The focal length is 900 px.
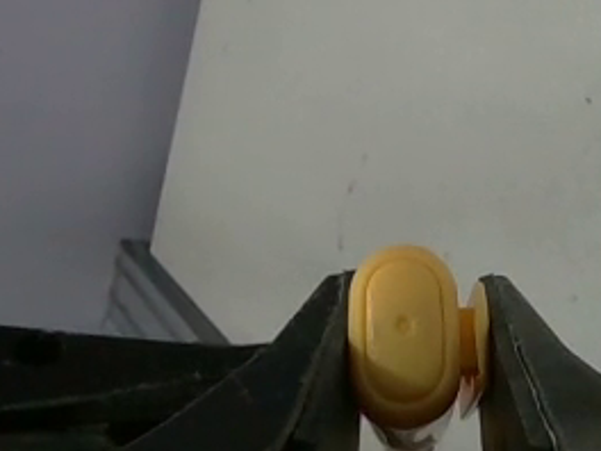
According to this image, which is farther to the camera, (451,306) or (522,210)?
(522,210)

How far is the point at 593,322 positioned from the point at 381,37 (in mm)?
217

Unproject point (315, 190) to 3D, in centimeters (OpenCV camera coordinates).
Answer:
(1.0, -2.3, 56.2)

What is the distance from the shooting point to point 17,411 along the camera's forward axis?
186 mm

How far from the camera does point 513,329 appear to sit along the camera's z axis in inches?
4.39

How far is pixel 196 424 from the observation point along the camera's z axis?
0.292 ft

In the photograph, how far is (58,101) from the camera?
73.7 cm

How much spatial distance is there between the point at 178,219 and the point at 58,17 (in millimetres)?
182

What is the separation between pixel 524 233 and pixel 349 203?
0.144 meters

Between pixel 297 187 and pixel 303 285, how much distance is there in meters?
0.063

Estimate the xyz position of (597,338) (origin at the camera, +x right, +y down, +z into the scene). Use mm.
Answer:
(125, 48, 367)

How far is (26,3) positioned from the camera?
2.283 ft

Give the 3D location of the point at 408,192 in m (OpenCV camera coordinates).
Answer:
(0.059, -0.018, 0.480)

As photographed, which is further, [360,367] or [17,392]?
[17,392]

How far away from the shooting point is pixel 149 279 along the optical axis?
0.767 metres

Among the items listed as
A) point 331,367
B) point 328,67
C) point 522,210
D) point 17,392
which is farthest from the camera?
point 328,67

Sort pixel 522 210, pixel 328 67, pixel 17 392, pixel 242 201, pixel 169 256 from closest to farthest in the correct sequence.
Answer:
pixel 17 392
pixel 522 210
pixel 328 67
pixel 242 201
pixel 169 256

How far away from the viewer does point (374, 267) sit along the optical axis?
124mm

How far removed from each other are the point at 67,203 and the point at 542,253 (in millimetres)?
484

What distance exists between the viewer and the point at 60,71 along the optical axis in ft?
2.390

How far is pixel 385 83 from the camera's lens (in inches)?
19.74

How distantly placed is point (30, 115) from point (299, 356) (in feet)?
2.191
